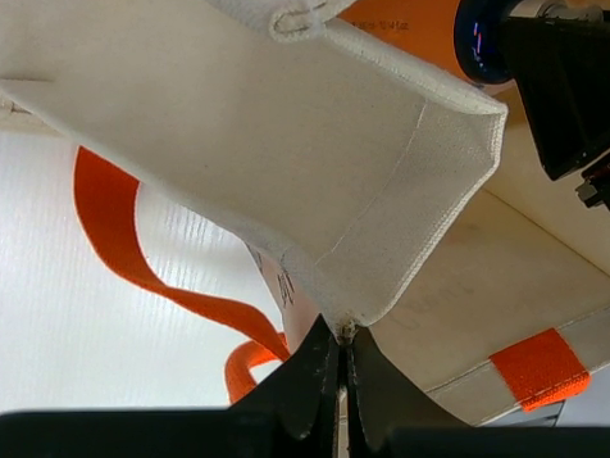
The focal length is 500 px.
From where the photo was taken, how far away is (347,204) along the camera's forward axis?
145mm

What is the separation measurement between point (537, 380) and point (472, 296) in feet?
0.183

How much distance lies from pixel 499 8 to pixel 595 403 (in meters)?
0.695

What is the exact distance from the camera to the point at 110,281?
0.325 meters

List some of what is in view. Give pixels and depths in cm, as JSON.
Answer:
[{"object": "orange bottle", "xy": [414, 21], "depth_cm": 26.6}]

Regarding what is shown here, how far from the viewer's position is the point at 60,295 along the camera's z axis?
12.26 inches

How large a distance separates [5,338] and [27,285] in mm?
36

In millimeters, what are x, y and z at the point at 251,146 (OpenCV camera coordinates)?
(-17, -26, 165)

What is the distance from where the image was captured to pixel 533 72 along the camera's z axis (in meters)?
0.221

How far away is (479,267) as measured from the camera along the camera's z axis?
27.6cm

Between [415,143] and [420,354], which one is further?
[420,354]

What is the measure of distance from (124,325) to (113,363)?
0.030 m

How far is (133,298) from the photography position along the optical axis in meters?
0.336

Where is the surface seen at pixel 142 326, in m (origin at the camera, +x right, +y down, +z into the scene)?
(-0.111, 0.067, 0.346)

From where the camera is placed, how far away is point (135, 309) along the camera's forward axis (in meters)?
0.340

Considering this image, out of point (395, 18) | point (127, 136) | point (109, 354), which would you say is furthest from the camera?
point (109, 354)

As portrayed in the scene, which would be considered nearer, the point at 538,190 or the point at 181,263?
the point at 538,190

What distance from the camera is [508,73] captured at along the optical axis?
0.834ft
